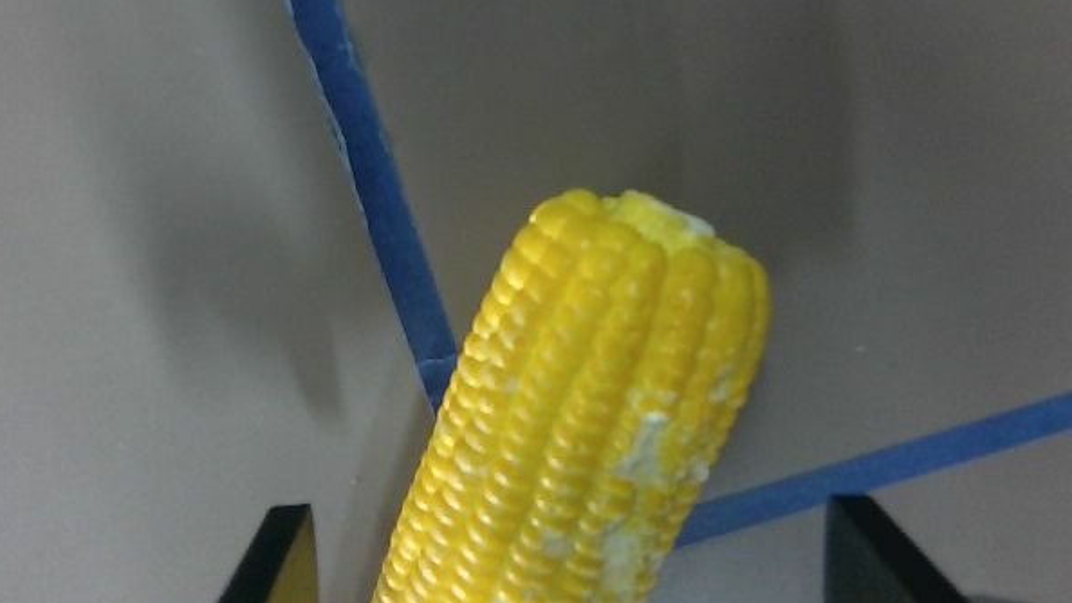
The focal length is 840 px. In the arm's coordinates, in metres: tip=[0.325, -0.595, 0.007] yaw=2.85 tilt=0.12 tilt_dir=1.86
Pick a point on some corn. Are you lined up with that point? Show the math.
Corn: at (612, 349)
Spot straight below the gripper: (564, 518)
Offset right in the picture ≈ 0.006 m
Offset up in the picture ≈ 0.039 m
Picture right, in the arm's axes = (cos(yaw), sin(yaw)) = (cos(2.85), sin(2.85)) = (-0.958, 0.287)
Picture up, in the arm's axes = (-sin(yaw), cos(yaw)) = (-0.287, -0.958)
Move = offset right × picture right + offset up × picture up = 0.006 × (-0.958, 0.287) + 0.039 × (-0.287, -0.958) = (-0.017, -0.036) m
New position = tip + move = (0.325, -0.595) + (-0.017, -0.036) = (0.308, -0.631) m
Distance to move = √((-0.017)² + (-0.036)²) = 0.040 m
Lined up (within 0.02 m)? 0.040 ≥ 0.02, so no
